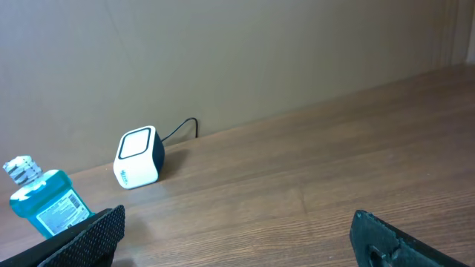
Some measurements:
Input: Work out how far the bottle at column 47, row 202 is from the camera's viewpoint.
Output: 34.5 cm.
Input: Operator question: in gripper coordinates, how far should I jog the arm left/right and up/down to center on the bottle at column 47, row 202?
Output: Left 27.4 cm, down 16.5 cm.
